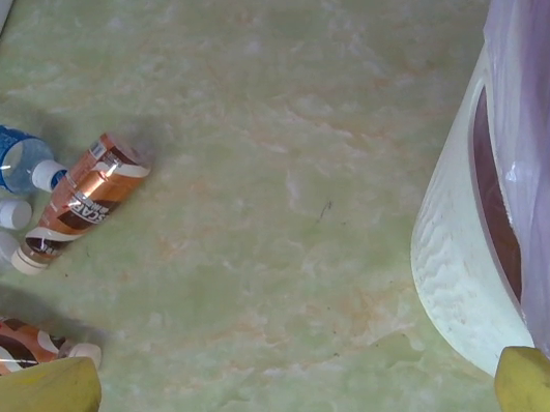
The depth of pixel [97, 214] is 398 mm.
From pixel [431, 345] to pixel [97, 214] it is 335 mm.
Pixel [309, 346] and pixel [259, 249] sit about 102 mm from each other.
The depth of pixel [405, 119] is 409 mm.
